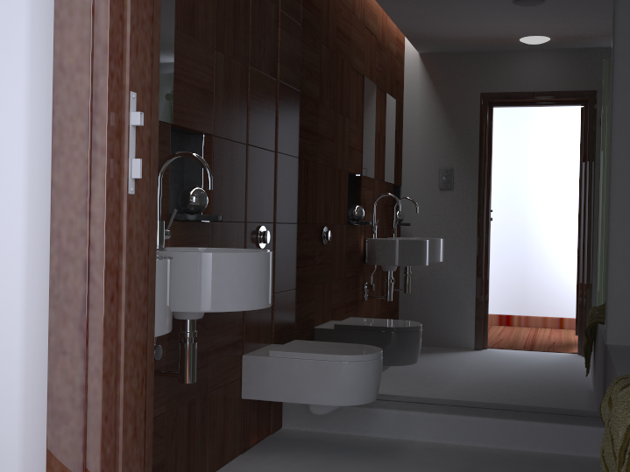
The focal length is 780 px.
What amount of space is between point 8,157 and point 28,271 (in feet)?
0.54

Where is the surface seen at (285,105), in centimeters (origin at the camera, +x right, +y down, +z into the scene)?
(-13, -60, 357)

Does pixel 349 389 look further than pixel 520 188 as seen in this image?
No

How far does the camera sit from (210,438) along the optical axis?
9.63 feet

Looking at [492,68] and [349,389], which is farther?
[492,68]

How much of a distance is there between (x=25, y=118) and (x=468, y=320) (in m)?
2.70

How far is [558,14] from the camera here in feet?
11.1

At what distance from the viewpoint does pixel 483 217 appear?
3.50 meters

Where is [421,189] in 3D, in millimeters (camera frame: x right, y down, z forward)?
(497, -216, 3584)

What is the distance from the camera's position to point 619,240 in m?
3.33

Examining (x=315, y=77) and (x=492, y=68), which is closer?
(x=492, y=68)

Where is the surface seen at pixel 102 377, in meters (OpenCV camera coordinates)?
(-0.28, 0.18, 1.03)

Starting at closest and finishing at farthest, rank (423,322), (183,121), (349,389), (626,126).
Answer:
(183,121) → (349,389) → (626,126) → (423,322)

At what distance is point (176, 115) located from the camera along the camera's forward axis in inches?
103

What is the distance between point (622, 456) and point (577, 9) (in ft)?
6.98

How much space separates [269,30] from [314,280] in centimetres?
118

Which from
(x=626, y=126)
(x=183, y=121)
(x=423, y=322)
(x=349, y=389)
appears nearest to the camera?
(x=183, y=121)

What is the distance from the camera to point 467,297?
11.6ft

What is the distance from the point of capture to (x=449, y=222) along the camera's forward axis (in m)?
3.55

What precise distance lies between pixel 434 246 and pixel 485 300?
1.12 ft

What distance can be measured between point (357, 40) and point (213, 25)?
3.28 feet

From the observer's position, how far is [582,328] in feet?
11.0

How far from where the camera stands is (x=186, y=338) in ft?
7.82
